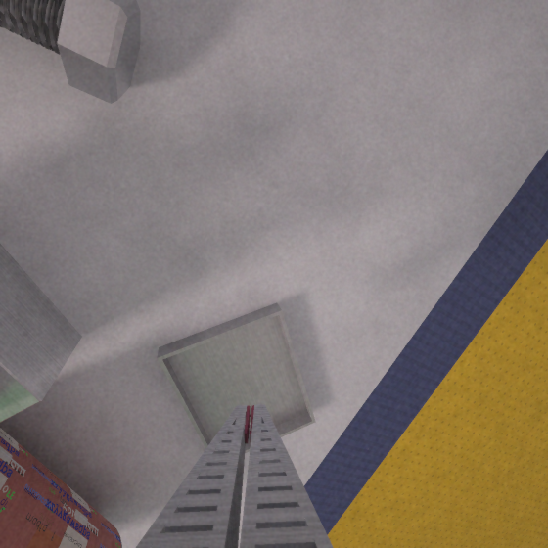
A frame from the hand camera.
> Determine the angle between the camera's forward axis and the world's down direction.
Approximately 24°.
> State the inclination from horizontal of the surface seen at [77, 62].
Approximately 60°.
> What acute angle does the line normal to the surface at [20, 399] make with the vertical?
Approximately 0°.
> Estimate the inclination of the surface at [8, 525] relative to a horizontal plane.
Approximately 72°.
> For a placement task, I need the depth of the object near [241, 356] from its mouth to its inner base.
Approximately 0.8 cm.
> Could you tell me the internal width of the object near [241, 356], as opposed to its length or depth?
Approximately 6.7 cm.
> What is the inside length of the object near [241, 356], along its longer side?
Approximately 8.7 cm.
